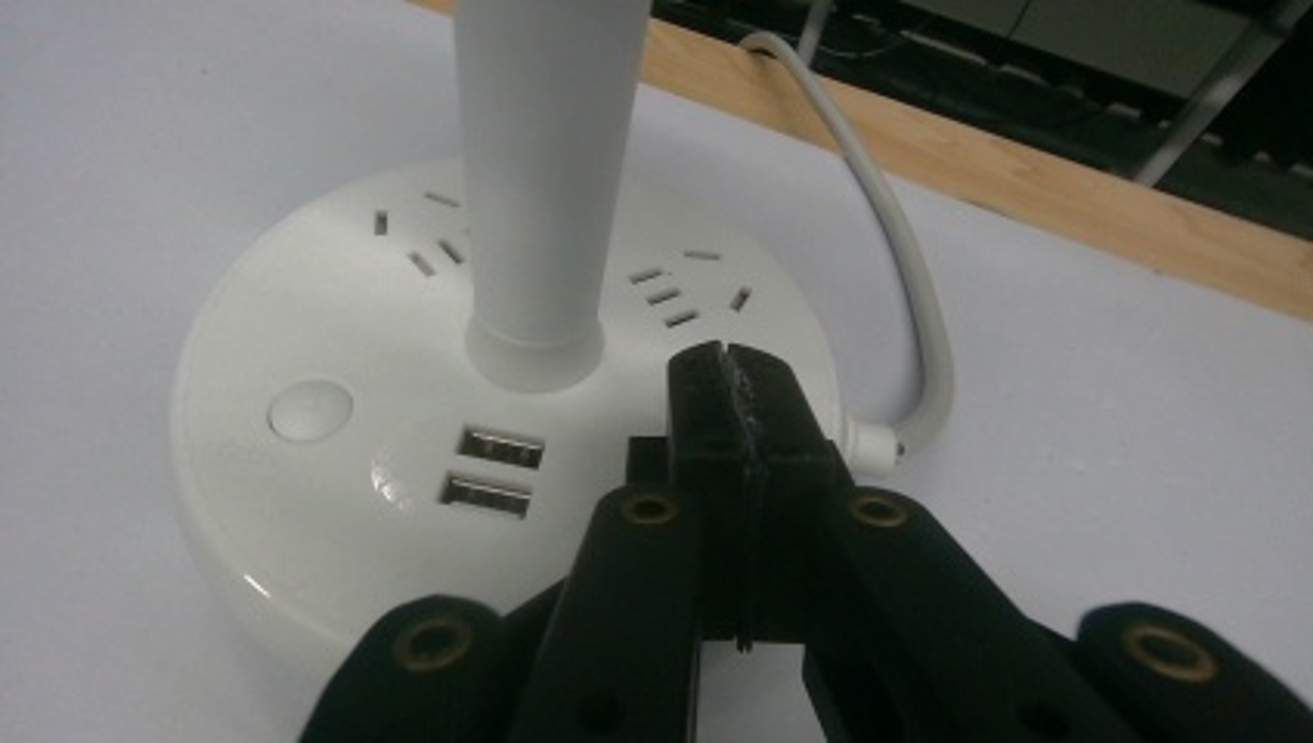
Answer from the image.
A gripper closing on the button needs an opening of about 0.5 inches.
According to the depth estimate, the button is 4.1 inches from the camera.
